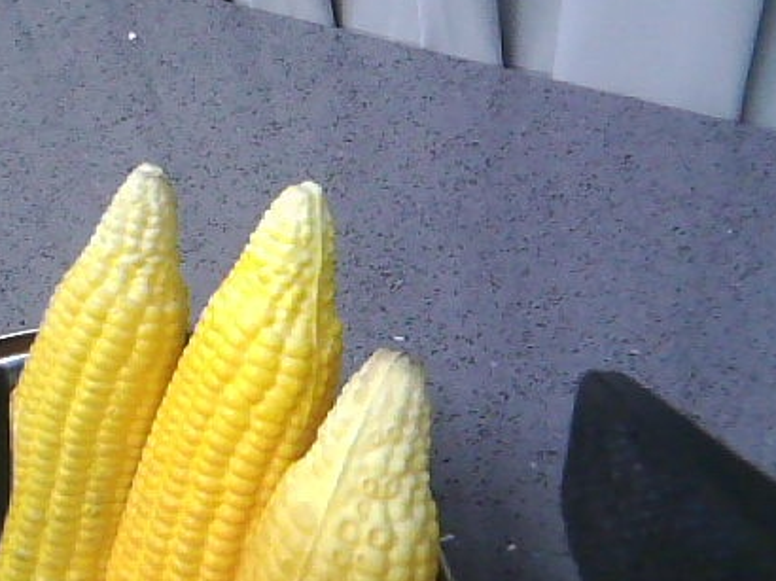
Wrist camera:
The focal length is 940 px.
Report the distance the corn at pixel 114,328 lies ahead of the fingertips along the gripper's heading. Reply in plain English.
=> I'd say 0.116 metres.
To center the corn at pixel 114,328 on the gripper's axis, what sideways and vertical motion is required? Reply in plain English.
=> Move 0.046 metres left and 0.047 metres down.
